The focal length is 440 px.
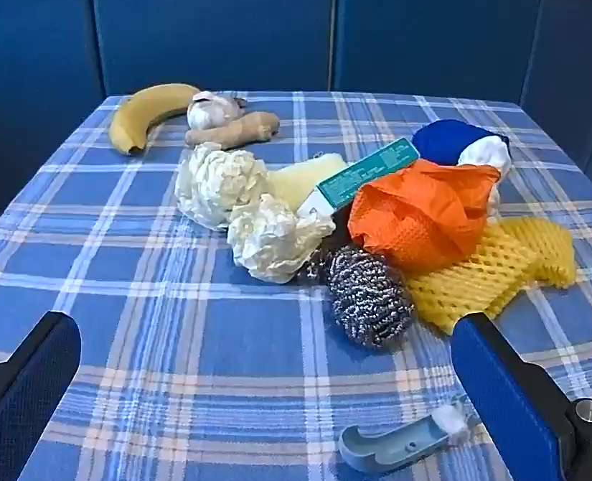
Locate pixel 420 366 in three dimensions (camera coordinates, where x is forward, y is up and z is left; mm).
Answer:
(230, -70, -68)

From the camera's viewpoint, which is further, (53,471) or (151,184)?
(151,184)

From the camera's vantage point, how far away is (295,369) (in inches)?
8.97

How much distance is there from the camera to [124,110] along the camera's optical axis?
40.6 cm

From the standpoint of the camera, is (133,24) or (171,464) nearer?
(171,464)

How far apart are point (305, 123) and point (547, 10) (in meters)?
0.71

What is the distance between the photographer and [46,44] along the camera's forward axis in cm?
54.5

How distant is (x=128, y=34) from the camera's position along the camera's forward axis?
58.0cm

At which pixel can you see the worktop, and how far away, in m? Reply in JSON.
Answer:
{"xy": [166, 416], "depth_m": 0.201}

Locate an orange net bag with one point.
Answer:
[417, 218]

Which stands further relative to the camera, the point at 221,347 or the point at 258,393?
the point at 221,347

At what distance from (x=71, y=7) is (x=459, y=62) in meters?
0.70

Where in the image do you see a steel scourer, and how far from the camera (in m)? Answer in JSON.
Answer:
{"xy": [367, 297], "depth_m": 0.225}

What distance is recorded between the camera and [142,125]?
414 mm

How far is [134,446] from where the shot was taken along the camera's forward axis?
0.607 ft

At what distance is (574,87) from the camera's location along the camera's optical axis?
0.90 meters

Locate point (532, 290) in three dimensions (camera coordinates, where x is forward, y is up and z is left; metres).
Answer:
(0.272, -0.038, -0.162)

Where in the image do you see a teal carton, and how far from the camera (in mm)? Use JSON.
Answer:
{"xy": [363, 179], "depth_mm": 277}

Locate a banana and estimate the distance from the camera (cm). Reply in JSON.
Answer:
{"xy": [148, 114], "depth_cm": 43.0}

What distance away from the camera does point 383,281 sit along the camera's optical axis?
22.9 cm

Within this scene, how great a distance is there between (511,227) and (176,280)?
23.6 cm

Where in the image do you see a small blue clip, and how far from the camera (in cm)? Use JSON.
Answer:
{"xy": [392, 444], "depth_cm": 18.6}

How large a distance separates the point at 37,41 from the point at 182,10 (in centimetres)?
23.2
